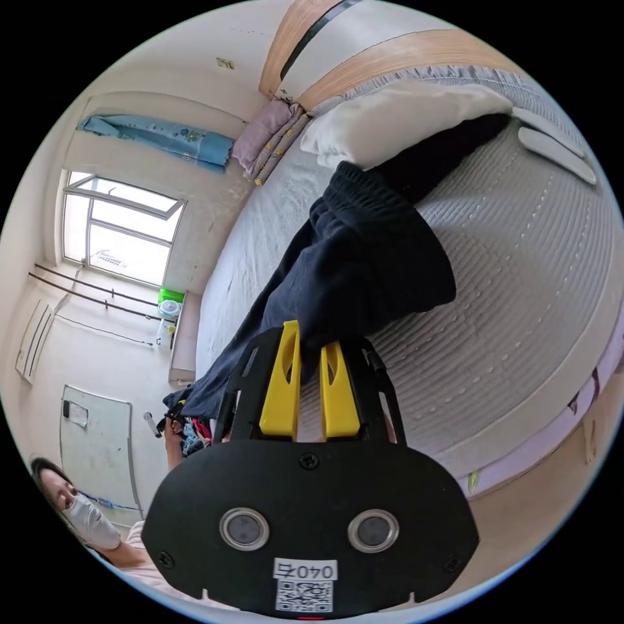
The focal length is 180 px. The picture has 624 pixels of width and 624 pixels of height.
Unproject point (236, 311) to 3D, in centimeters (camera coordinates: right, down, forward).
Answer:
(-35.2, -3.3, 77.4)

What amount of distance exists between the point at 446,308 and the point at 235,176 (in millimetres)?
2191

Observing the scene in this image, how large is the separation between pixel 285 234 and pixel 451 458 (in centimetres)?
63.6

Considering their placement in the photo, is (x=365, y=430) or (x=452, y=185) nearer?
(x=365, y=430)

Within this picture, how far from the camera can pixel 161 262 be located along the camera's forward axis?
77.30 inches

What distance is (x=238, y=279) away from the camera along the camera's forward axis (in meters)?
0.899

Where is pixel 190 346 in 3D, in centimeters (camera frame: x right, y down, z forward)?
(-146.6, 31.9, 184.7)

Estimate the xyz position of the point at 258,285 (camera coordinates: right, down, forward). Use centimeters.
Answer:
(-20.0, -11.8, 62.2)

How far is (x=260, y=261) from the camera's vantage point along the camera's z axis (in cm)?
67.2

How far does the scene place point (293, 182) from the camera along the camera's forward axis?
0.649 m

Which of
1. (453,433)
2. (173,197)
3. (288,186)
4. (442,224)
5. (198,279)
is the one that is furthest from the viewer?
(198,279)

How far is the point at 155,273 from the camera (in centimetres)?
206.0

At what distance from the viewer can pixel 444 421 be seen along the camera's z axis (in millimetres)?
136

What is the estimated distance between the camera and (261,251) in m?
0.703

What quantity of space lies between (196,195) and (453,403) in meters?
2.431

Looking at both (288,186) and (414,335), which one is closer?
(414,335)

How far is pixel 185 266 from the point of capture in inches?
80.33

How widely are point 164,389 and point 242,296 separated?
1.894 metres

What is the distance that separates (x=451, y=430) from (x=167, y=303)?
9.554ft

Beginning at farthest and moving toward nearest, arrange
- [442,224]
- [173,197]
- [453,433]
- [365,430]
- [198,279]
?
[198,279]
[173,197]
[442,224]
[453,433]
[365,430]

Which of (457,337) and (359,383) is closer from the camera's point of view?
(359,383)

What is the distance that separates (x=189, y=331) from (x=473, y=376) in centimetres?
250.8

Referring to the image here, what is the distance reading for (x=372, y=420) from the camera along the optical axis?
61mm
